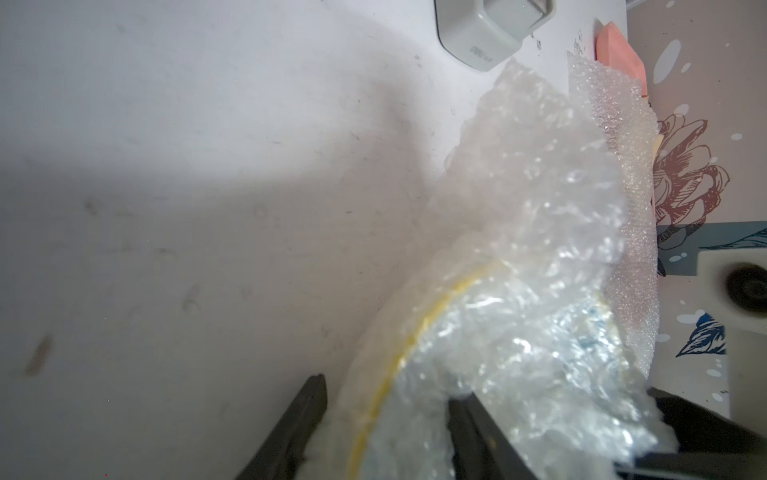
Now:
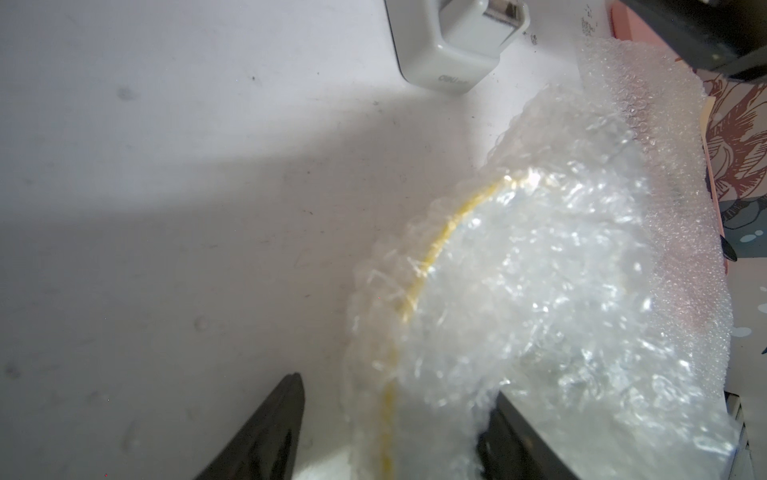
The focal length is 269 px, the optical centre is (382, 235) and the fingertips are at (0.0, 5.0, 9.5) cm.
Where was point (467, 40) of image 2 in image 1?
[502, 15]
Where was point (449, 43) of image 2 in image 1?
[488, 14]
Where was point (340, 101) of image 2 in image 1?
[390, 45]
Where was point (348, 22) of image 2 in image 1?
out of view
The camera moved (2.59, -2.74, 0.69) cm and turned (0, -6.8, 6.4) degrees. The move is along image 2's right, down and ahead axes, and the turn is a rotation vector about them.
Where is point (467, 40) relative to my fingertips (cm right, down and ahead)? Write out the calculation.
Same point in image 1: (502, 15)
Lens distortion: small
With the camera's turn undone = (502, 15) rotated by (0, 6.8, -6.4) degrees = (515, -12)
Parallax in y = -12 - 40 = -52 px
Pixels from centre = -12 - 235 = -247 px
Depth = (focal length * move down - pixels from centre * move ahead) / parallax = (269 * (-2.74) - (-247) * 0.69) / (-52) = (-737.06 - (-170.43)) / (-52) = -566.63 / (-52) = 10.9 cm
Right of the camera: about 3.4 cm
Down from the camera: about -7.4 cm
From the fingertips = (right, down, depth) - fingertips = (3.4, -7.4, 10.9) - (0.0, 5.0, 9.5) = (3.4, -12.4, 1.4) cm
If I closed now, would that point be between the fingertips? no
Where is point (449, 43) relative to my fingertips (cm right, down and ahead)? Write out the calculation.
Same point in image 1: (488, 14)
Lens distortion: small
With the camera's turn undone = (488, 14) rotated by (0, 6.8, -6.4) degrees = (499, -10)
Parallax in y = -10 - 43 = -53 px
Pixels from centre = -10 - 235 = -245 px
Depth = (focal length * move down - pixels from centre * move ahead) / parallax = (269 * (-2.74) - (-245) * 0.69) / (-53) = (-737.06 - (-169.05)) / (-53) = -568.01 / (-53) = 10.7 cm
Right of the camera: about 2.7 cm
Down from the camera: about -7.1 cm
From the fingertips = (right, down, depth) - fingertips = (2.7, -7.1, 10.7) - (0.0, 5.0, 9.5) = (2.7, -12.1, 1.2) cm
If I closed now, would that point be between the fingertips? no
